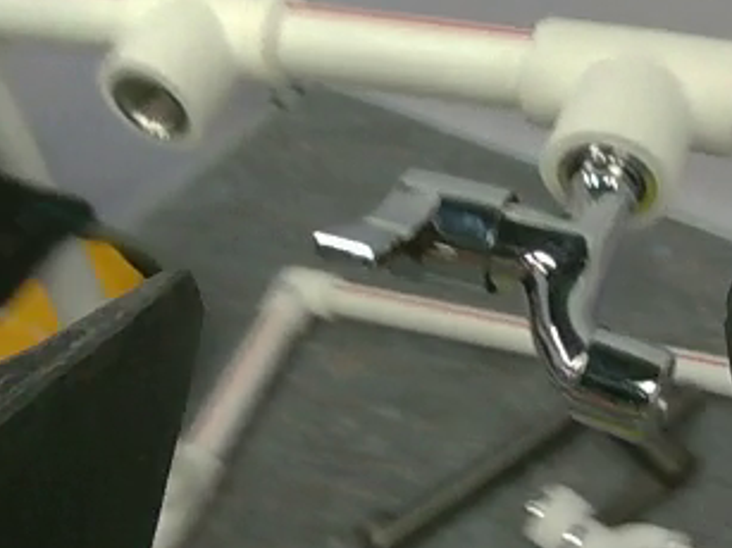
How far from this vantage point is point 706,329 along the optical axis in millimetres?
669

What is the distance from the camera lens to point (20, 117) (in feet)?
1.39

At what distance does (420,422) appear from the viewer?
66.0 centimetres

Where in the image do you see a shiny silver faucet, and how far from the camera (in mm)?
(537,272), 226 mm

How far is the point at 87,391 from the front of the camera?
11.4cm

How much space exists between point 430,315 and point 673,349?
0.18m

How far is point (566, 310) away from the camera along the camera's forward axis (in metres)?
0.22

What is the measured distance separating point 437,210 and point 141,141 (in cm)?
73.8

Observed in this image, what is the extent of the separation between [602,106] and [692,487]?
0.42 m

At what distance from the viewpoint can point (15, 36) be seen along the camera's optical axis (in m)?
0.35

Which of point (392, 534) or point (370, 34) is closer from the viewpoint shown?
point (370, 34)

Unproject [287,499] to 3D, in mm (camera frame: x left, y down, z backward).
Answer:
(49, 145, -638)

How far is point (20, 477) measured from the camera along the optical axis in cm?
9.9

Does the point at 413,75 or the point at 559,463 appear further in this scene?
the point at 559,463

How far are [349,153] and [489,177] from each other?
0.14 meters

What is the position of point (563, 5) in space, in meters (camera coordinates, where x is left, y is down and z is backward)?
(-0.159, -0.215, -0.719)

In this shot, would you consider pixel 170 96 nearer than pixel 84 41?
Yes

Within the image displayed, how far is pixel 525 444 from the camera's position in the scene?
0.61 metres
